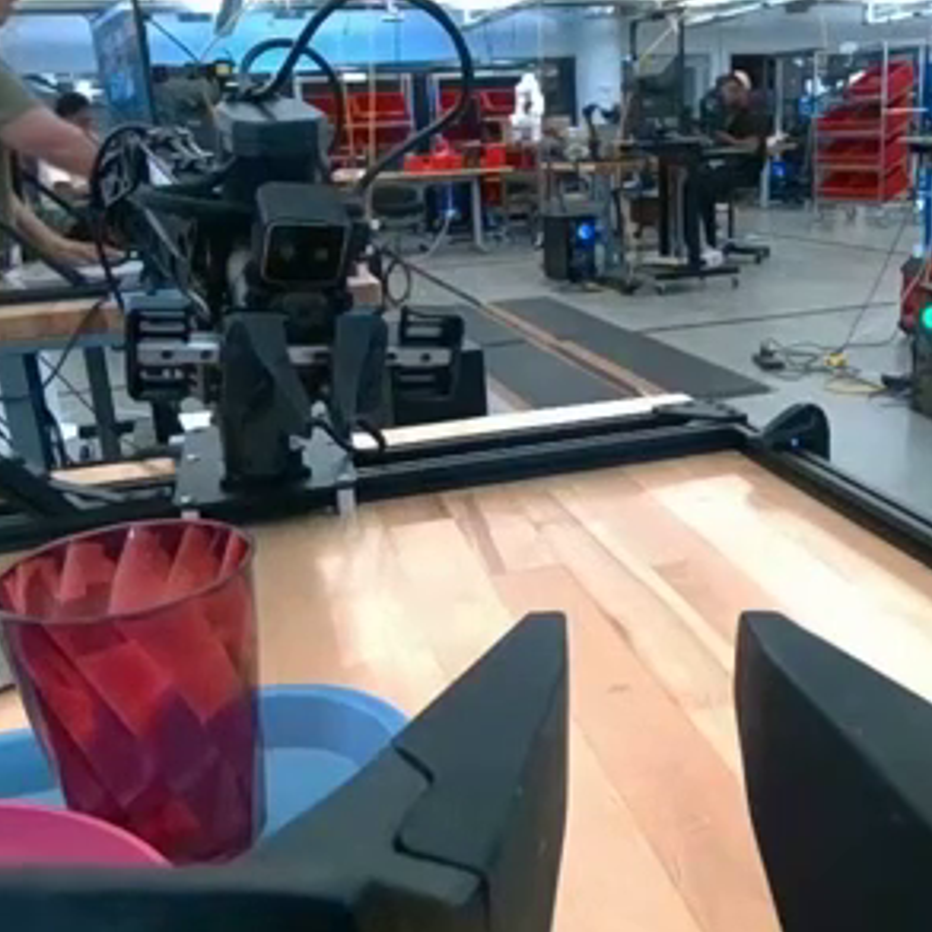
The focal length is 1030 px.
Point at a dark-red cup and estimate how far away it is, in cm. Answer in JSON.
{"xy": [116, 583], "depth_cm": 37.7}
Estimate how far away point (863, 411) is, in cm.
371.3
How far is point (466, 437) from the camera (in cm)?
82.9
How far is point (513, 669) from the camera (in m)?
0.092
